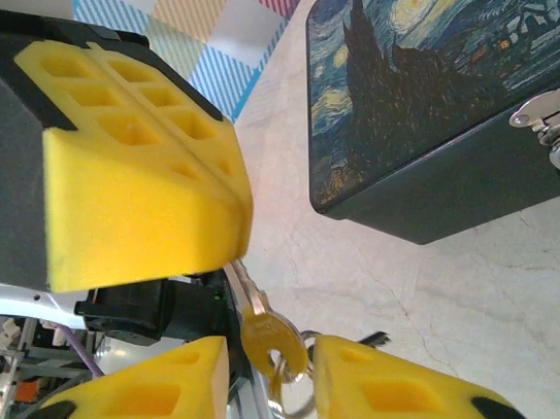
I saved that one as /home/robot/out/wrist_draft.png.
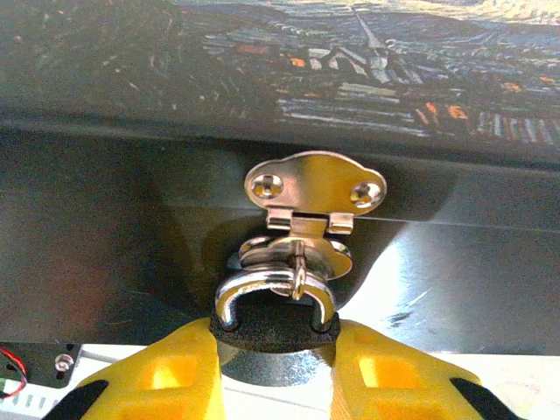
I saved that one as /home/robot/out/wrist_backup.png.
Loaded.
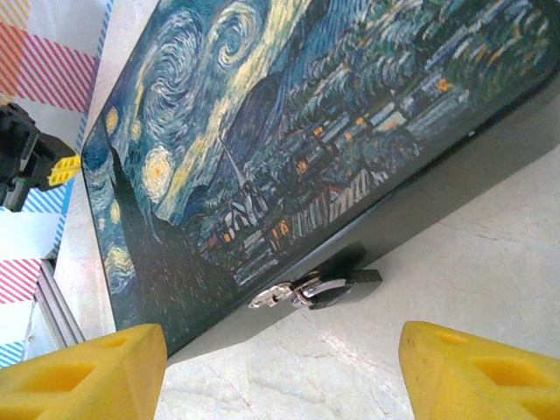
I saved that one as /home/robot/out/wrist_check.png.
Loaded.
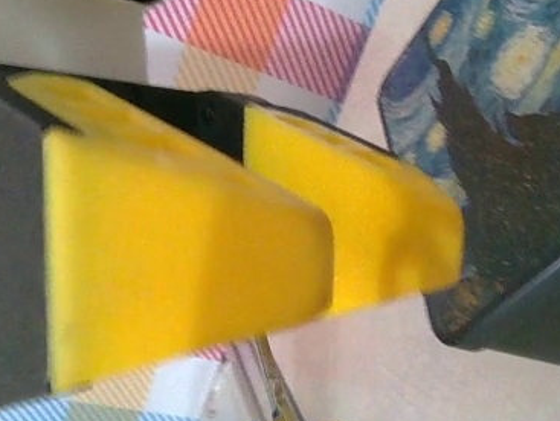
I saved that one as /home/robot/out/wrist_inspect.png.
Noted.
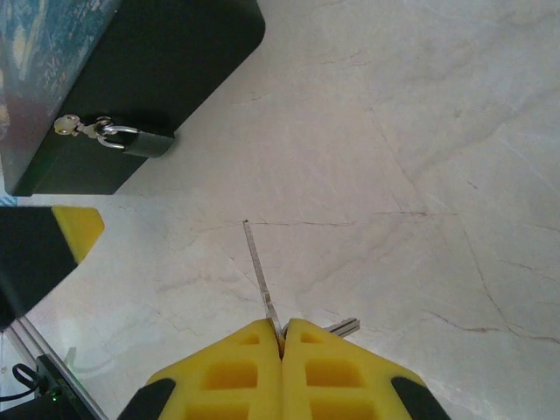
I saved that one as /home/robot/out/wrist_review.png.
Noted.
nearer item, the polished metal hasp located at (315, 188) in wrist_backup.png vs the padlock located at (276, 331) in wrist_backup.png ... the polished metal hasp
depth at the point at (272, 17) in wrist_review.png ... 8 inches
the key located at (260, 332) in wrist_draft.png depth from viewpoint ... 3 inches
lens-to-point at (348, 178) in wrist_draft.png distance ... 8 inches
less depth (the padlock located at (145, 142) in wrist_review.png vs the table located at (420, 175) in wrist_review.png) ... the table
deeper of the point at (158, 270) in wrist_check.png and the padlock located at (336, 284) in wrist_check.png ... the point at (158, 270) in wrist_check.png
